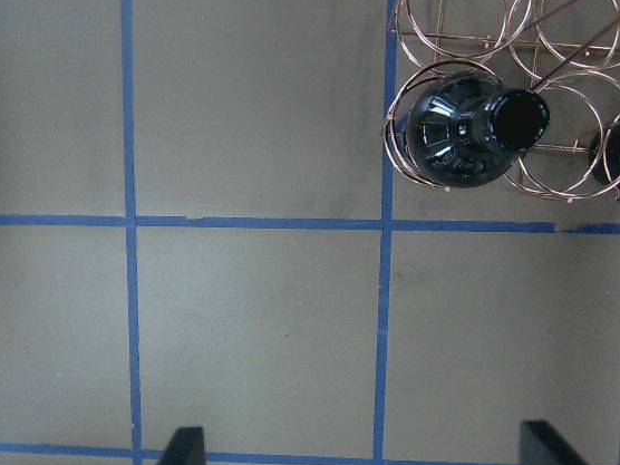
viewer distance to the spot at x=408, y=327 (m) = 0.496
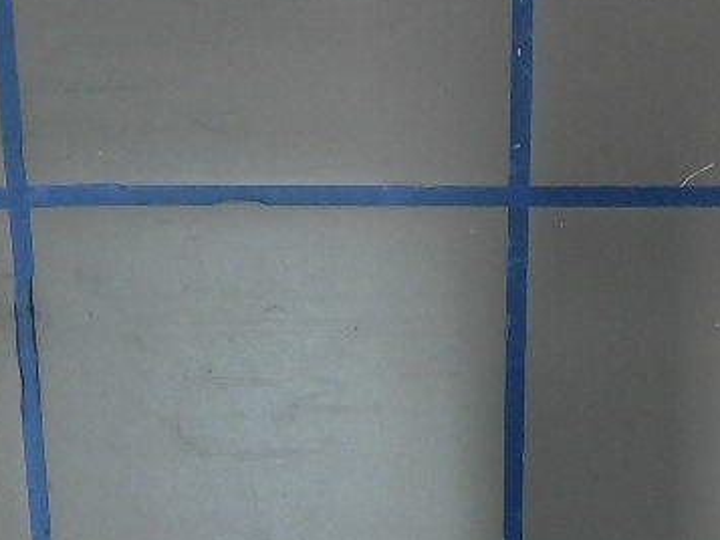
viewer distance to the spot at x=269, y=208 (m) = 0.460
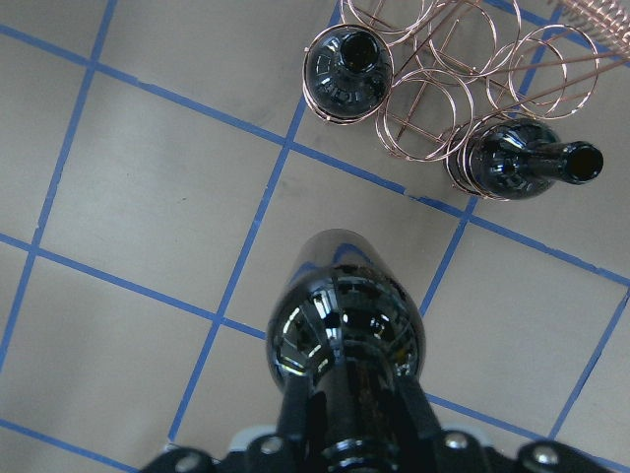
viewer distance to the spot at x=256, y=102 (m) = 0.545
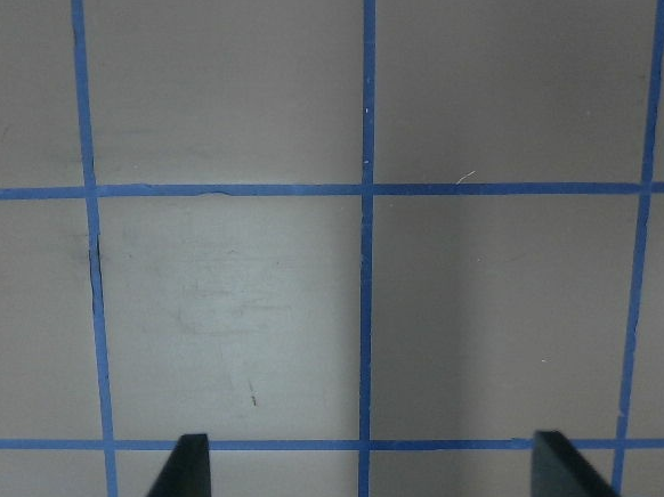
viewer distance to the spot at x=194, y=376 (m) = 0.486
